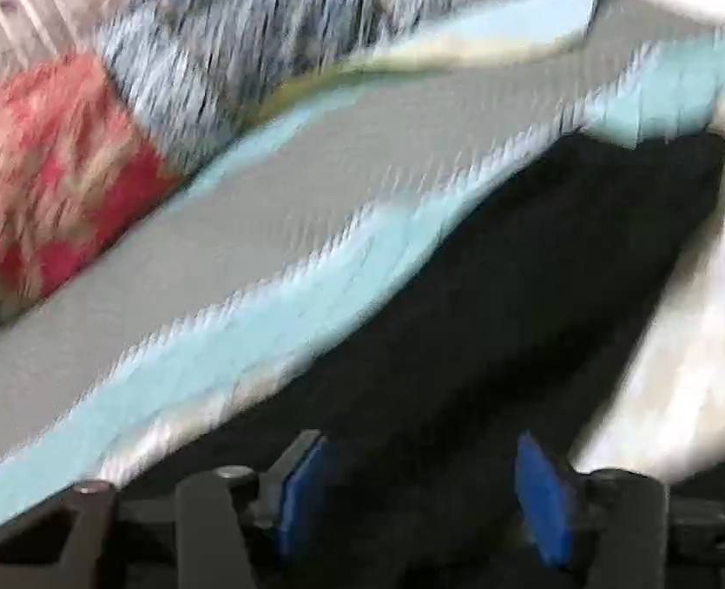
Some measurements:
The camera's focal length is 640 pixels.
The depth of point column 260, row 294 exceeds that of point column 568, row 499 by thirty-seven centimetres.
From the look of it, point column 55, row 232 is sixty-six centimetres from the camera.
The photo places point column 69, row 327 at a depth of fifty-nine centimetres.
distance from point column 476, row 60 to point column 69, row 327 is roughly forty-seven centimetres
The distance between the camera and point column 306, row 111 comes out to sixty-nine centimetres.
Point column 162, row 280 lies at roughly fifty-six centimetres from the camera.
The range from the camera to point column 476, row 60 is sixty centimetres.
